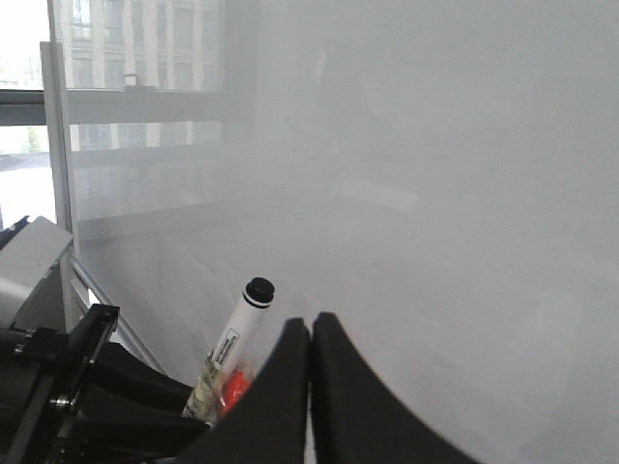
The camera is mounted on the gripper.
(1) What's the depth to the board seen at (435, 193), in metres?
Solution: 0.20 metres
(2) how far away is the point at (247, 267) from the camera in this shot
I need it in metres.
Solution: 0.32 metres
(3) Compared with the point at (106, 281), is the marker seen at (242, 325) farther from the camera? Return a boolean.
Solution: False
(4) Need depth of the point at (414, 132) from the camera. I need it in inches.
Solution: 8 inches
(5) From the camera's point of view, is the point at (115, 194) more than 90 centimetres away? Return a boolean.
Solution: False
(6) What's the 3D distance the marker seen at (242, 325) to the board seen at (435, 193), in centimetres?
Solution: 12 centimetres
